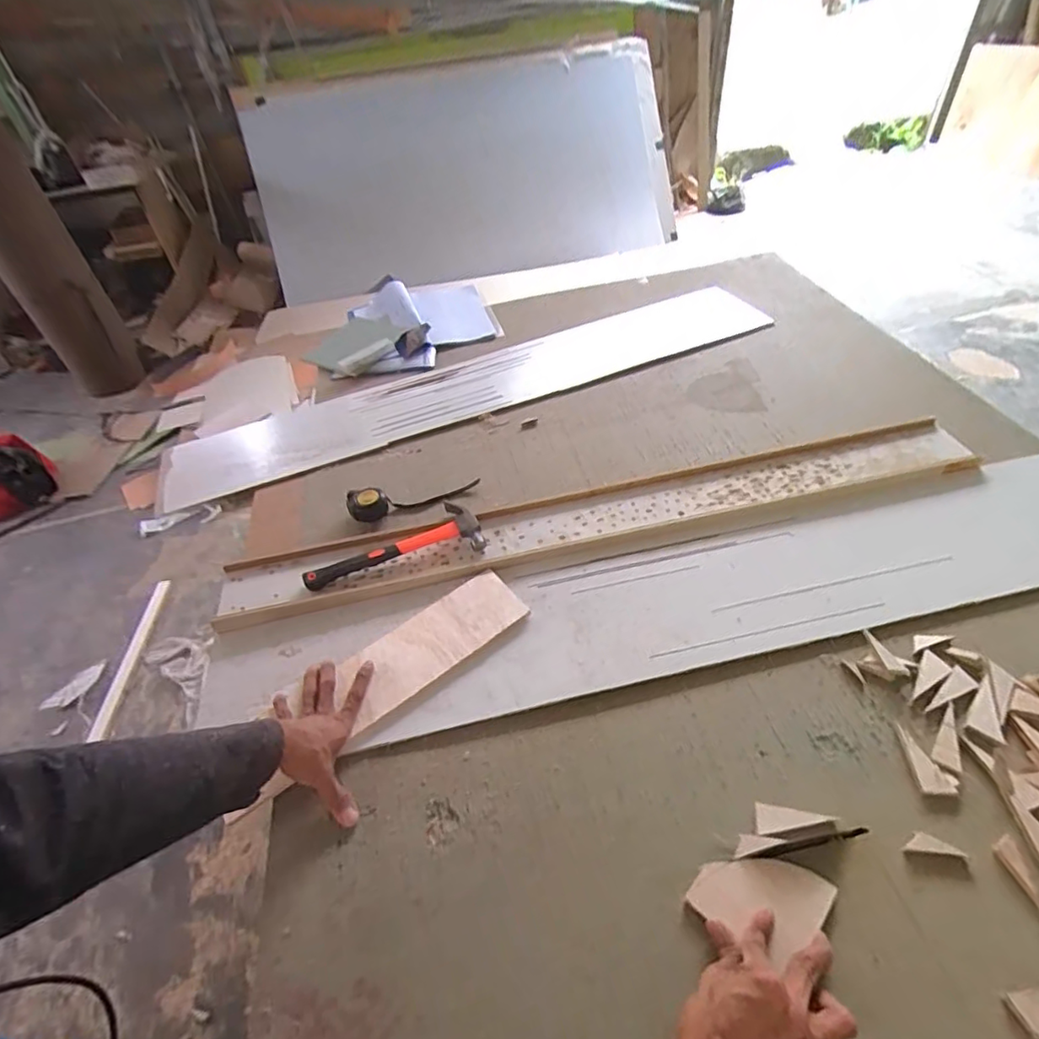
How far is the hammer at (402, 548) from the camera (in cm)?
86.7
